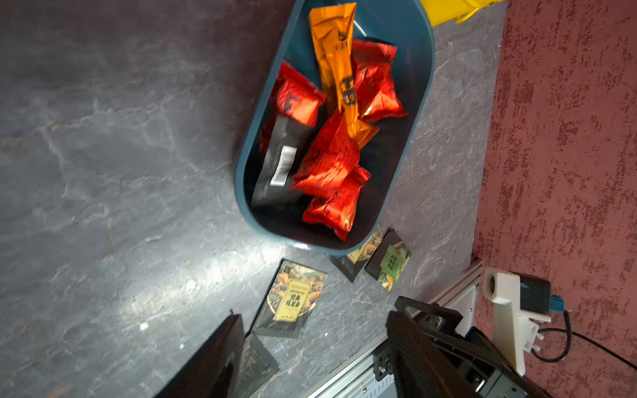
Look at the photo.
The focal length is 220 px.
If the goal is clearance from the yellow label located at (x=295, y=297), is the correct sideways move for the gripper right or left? Right
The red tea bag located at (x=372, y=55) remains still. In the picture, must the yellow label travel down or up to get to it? Up
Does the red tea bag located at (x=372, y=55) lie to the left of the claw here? Nope
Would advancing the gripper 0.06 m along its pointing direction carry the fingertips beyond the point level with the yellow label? Nope
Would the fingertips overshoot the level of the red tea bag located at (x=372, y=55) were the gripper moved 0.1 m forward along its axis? Nope
